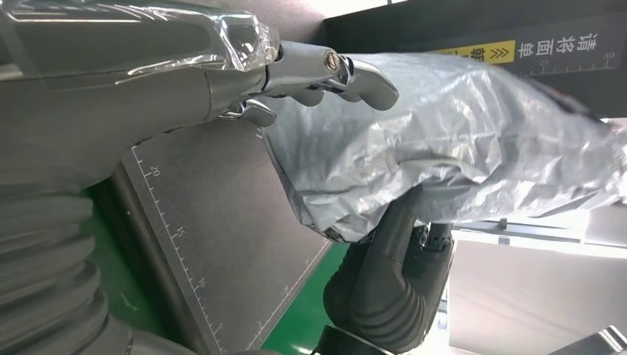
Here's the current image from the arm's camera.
* **depth to the spot at column 568, row 88:** 253 mm
* **the spot at column 251, row 137 depth estimate:** 279 mm
* **depth reading for the spot at column 135, row 153:** 186 mm
* **d(the spot at column 568, row 88, the spot at column 251, row 137):** 263 mm
